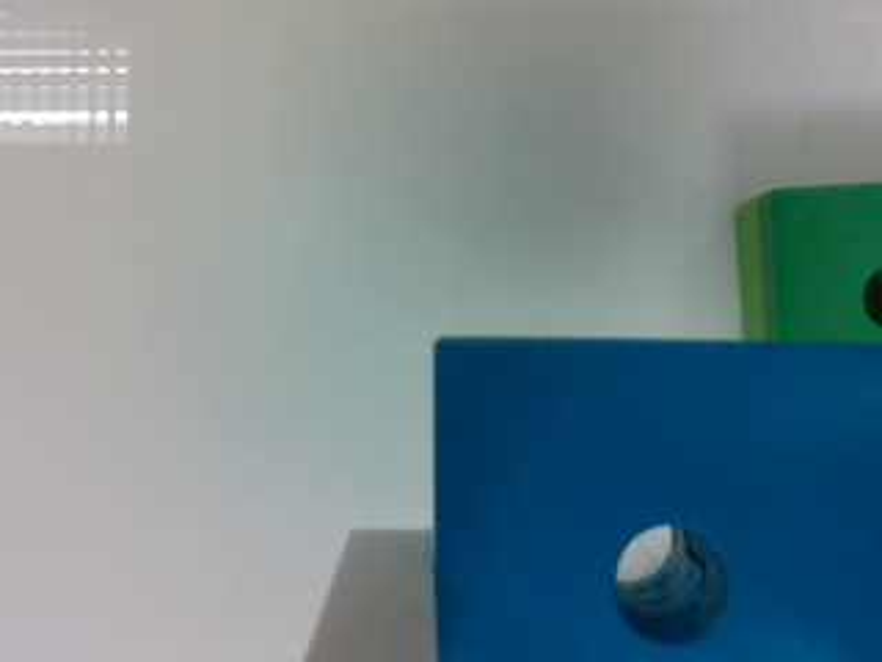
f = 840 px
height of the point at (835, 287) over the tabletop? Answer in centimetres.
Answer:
2.9 cm
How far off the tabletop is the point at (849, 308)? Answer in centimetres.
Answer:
2.9 cm
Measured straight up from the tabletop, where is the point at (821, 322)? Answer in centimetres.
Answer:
2.9 cm
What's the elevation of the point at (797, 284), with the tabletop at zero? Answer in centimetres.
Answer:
2.9 cm
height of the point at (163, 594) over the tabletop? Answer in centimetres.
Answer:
0.0 cm
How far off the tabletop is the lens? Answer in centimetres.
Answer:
25.2 cm
